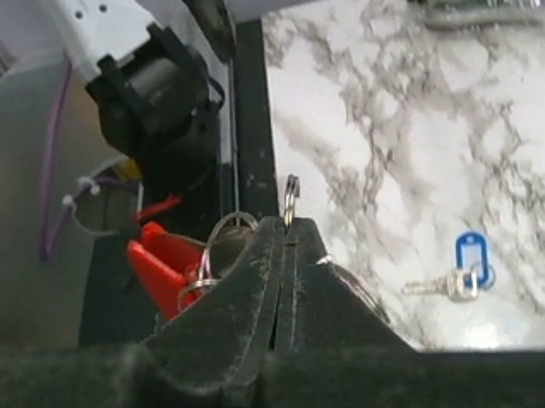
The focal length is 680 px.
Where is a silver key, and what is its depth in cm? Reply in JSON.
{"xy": [458, 283], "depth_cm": 48.2}
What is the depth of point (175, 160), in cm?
56.8
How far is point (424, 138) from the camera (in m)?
0.596
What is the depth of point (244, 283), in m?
0.105
